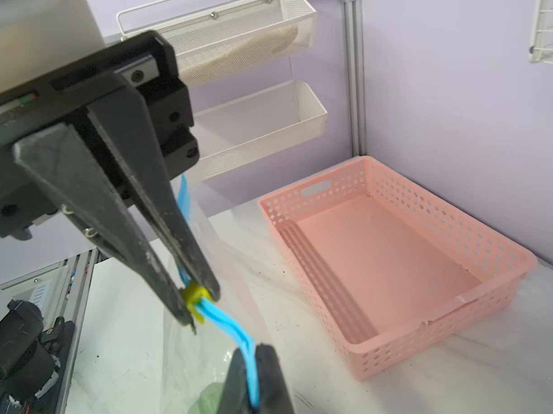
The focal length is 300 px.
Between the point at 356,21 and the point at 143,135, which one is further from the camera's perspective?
the point at 356,21

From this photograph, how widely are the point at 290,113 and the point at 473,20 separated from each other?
0.350m

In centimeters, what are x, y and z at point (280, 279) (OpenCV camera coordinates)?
(0.3, 11.8, 54.5)

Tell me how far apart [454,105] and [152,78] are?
56.8 cm

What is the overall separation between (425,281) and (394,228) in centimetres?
12.2

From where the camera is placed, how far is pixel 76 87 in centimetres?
11.4

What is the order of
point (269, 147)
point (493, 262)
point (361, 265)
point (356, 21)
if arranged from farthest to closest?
1. point (356, 21)
2. point (269, 147)
3. point (361, 265)
4. point (493, 262)

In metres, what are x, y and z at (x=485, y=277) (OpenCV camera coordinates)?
(0.294, 0.092, 0.466)

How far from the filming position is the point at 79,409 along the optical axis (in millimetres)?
419

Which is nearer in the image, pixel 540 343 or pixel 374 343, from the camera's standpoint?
pixel 374 343

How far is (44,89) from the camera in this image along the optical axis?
0.365 feet

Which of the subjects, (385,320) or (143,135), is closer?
(143,135)

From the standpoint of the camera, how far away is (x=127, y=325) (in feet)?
1.708

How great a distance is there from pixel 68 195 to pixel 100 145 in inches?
0.97

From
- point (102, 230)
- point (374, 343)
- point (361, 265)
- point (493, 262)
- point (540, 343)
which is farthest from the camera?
point (361, 265)

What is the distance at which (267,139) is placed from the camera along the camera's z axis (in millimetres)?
589

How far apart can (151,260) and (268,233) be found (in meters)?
0.541

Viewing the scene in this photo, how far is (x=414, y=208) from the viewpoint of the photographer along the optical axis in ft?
1.850

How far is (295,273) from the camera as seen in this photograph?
0.508 meters

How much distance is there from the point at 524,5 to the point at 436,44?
0.143 meters

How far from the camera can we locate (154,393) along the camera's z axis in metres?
0.420

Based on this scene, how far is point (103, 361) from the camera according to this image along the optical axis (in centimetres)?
47.3

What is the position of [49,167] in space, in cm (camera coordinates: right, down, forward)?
(-8.0, -1.3, 10.0)
